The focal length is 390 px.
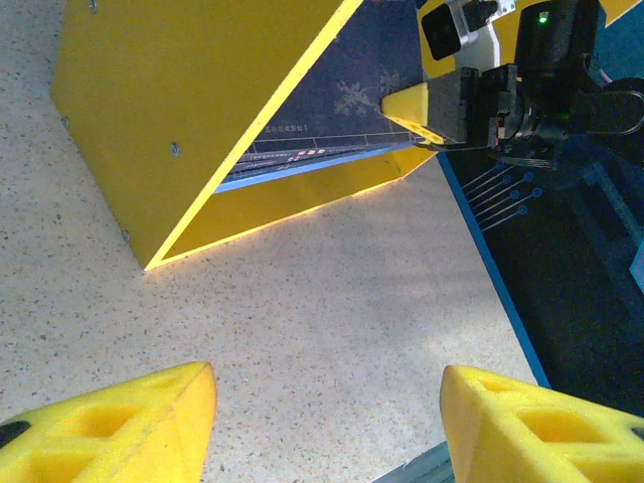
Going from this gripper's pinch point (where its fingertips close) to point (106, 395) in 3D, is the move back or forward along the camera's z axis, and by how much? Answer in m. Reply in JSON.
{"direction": "back", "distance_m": 0.021}

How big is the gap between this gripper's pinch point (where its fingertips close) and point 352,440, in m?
0.37

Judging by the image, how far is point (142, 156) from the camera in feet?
0.99

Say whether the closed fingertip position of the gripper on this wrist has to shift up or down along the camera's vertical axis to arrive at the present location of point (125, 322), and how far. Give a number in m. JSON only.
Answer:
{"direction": "down", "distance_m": 0.035}

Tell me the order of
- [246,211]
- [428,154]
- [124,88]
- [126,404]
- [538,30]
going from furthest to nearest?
1. [428,154]
2. [246,211]
3. [538,30]
4. [124,88]
5. [126,404]

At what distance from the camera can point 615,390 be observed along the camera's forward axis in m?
0.66

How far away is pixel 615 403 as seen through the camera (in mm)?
661

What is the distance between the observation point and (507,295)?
0.79 m

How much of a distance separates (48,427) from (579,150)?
33.65 inches

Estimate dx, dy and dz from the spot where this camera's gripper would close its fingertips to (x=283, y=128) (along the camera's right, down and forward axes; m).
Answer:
(-0.029, -0.114, 0.186)

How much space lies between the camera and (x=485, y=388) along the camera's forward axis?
0.245 feet

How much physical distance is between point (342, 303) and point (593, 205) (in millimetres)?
521

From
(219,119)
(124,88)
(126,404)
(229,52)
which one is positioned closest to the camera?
(126,404)

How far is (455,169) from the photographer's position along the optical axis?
35.51 inches

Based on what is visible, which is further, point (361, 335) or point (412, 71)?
point (361, 335)

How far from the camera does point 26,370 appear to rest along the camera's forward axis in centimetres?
27.8

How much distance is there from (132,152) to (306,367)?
0.27 m

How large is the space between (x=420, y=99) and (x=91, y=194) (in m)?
0.31

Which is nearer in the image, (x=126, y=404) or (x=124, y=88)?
(x=126, y=404)

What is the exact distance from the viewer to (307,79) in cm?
29.0

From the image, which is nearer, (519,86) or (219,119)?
(219,119)

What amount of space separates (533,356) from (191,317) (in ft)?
2.20

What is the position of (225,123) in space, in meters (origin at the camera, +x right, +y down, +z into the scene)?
(-0.056, -0.069, 0.228)

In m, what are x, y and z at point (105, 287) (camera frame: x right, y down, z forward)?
(-0.186, 0.040, 0.334)

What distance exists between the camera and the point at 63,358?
294 mm

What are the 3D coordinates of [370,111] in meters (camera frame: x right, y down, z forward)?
(0.040, -0.106, 0.319)

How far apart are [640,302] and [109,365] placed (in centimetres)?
77.0
